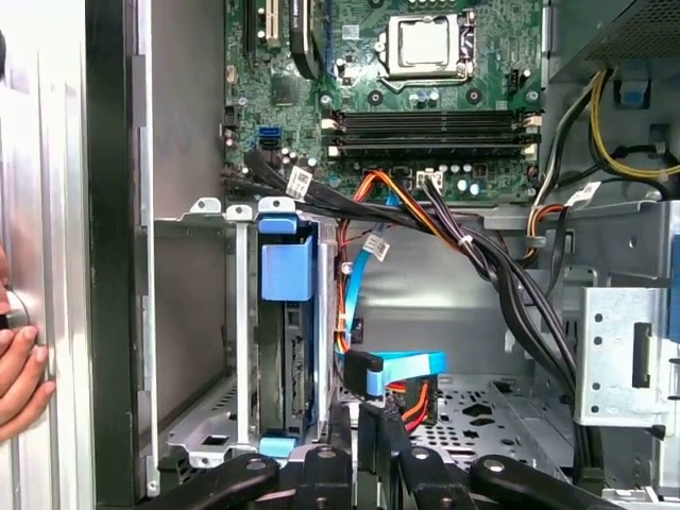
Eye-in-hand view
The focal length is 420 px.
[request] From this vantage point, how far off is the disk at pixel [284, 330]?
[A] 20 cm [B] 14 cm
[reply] A
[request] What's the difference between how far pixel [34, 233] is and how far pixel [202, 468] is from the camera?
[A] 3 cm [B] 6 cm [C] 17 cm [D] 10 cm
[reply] C
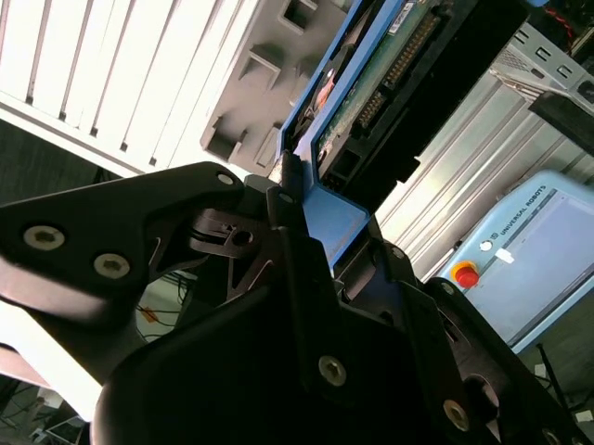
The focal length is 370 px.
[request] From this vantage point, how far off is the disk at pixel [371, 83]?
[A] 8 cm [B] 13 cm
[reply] B
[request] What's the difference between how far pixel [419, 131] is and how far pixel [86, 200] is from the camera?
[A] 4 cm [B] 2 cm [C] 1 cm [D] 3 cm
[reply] A
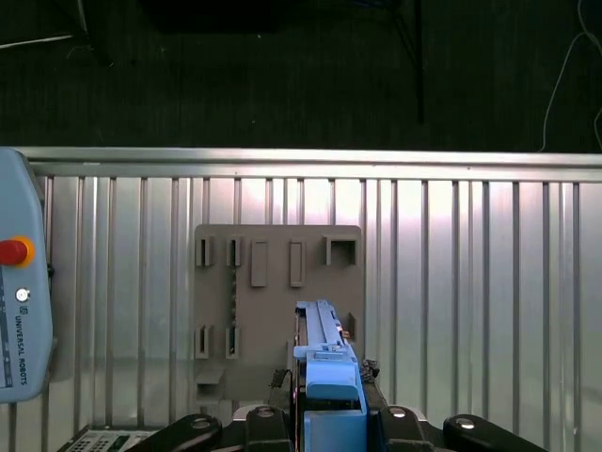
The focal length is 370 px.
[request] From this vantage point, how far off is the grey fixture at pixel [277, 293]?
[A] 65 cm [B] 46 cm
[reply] B
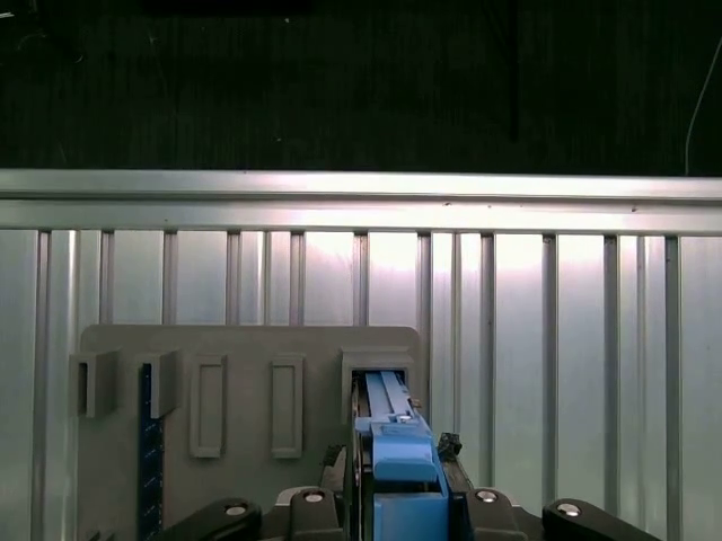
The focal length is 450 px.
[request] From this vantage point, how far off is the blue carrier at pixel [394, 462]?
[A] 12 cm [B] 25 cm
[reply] A
